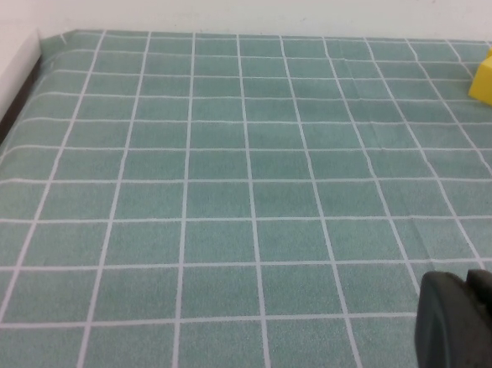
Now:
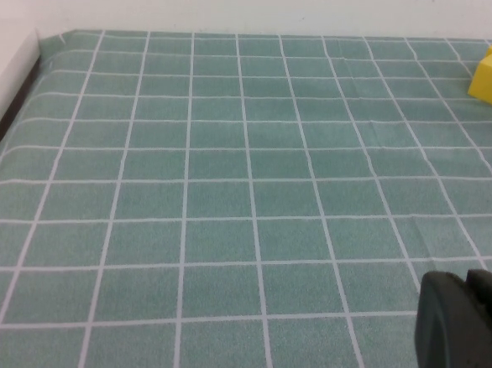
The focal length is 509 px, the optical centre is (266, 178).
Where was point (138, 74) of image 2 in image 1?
[138, 74]
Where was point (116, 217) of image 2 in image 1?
[115, 217]
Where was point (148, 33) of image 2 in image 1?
[149, 32]
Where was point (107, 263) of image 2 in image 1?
[106, 263]
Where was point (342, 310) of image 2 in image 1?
[340, 311]
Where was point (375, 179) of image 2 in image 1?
[375, 180]
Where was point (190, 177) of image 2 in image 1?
[189, 177]
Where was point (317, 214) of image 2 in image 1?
[317, 215]
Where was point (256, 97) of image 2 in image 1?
[256, 98]
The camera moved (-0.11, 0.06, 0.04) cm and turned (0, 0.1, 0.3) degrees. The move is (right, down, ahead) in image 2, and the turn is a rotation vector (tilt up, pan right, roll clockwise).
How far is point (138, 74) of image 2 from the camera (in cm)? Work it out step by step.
Same point in image 1: (138, 74)
Lens distortion: small
Corrected for the turn = (138, 74) rotated by (0, -0.1, -0.3) degrees = (137, 75)
Parallax in x = 137 - 138 = -1 px, too small to triangulate
Depth by eye: about 50.3 cm
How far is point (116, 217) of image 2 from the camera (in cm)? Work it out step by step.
Same point in image 1: (115, 217)
Lens distortion: small
Corrected for the turn = (115, 217) rotated by (0, -0.1, -0.3) degrees = (114, 218)
Parallax in x = 114 - 116 = -2 px, too small to triangulate
Depth by eye: about 34.7 cm
